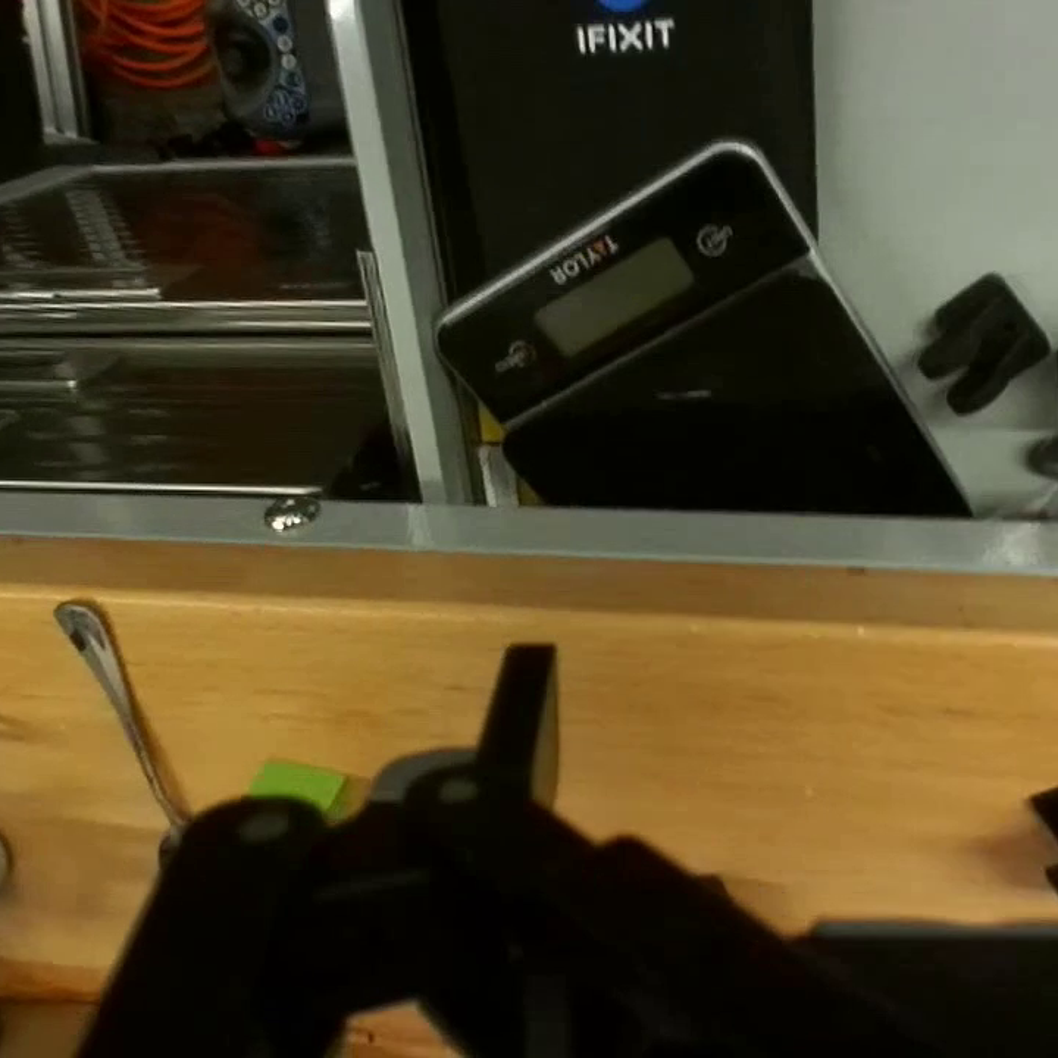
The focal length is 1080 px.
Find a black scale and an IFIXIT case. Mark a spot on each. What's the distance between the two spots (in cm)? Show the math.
Black scale: at (713, 353), depth ≈ 41.3 cm
IFIXIT case: at (610, 116), depth ≈ 38.4 cm
Gap in the image plane ≈ 8.8 cm
Depth gap = 41.3 − 38.4 = 2.9 cm
Distance = √(gap in the image plane² + depth gap²) = √(8.8² + 2.9²) = 9.3 cm
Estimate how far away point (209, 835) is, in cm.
10.4
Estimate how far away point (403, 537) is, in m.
0.40
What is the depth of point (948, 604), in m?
0.35
